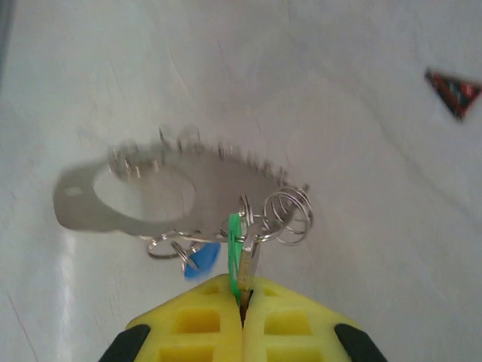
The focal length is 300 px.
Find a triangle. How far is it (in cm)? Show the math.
Position in the image: (459, 93)
Edges: (425, 72), (471, 103)
Span in pixels = √((471 − 425)² + (103 − 72)²) = 55 px
Actual span ≈ 5.7 cm
Distance = focal length × actual span ÷ span in pixels = 300 × 5.7 ÷ 55 = 31.1 cm
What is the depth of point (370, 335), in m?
0.20
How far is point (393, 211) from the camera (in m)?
0.25
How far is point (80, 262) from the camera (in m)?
0.21
